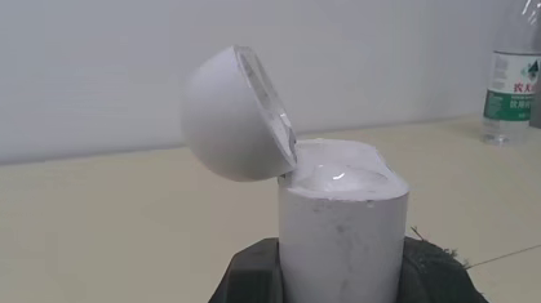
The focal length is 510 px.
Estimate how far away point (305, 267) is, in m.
0.079
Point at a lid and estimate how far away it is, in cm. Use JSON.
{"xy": [236, 128], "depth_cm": 7.6}
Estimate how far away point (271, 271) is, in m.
0.079
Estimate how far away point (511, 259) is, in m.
0.386
